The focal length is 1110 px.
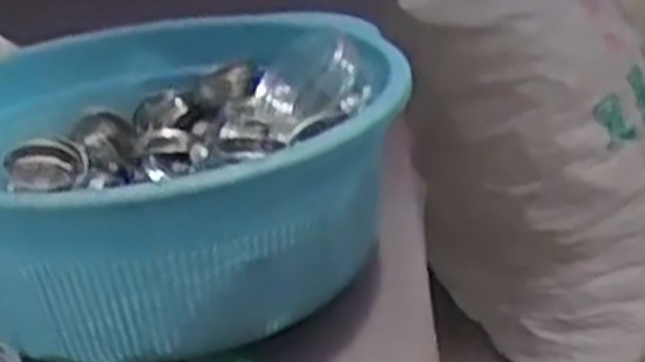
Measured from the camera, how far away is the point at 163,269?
1.737 ft

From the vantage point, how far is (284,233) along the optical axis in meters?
0.537

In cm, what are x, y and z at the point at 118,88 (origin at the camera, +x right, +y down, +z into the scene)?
(-13.3, -6.1, 74.1)

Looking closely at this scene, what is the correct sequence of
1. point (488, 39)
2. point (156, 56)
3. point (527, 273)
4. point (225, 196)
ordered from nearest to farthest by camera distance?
1. point (225, 196)
2. point (156, 56)
3. point (488, 39)
4. point (527, 273)

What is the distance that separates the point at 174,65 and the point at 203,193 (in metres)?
0.259

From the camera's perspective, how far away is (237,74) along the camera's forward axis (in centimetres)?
70.7

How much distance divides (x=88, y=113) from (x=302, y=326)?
238mm

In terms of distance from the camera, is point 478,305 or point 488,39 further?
point 478,305

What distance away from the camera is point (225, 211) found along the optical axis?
0.513 metres

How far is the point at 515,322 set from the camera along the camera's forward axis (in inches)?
64.97

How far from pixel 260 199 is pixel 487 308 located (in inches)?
47.15

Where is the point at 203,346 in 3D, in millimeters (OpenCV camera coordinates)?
(-58, 82, 555)

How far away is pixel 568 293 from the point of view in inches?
62.39

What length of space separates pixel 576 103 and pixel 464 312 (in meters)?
0.395

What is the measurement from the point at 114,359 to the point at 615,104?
1117mm

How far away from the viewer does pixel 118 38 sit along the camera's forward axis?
73.2cm

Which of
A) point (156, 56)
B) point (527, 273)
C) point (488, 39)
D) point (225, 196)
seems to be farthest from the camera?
point (527, 273)

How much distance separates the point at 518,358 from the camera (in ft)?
5.515

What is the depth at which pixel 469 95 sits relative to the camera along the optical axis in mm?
1452

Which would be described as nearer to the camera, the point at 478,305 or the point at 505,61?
the point at 505,61

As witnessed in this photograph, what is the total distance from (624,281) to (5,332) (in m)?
1.202

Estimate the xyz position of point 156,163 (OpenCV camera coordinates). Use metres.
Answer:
(-0.099, -0.010, 0.677)
